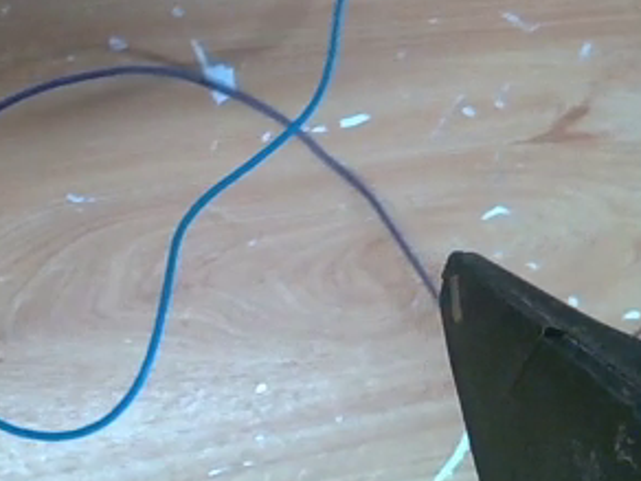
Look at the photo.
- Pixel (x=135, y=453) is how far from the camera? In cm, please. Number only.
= 23.0
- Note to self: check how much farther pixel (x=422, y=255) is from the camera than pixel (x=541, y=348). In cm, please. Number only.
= 14.8
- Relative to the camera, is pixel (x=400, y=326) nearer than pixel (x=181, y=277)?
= No
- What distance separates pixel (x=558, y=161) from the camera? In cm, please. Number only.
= 27.7
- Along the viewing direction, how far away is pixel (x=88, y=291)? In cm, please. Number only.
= 21.5
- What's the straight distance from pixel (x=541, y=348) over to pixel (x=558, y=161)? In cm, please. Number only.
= 17.5
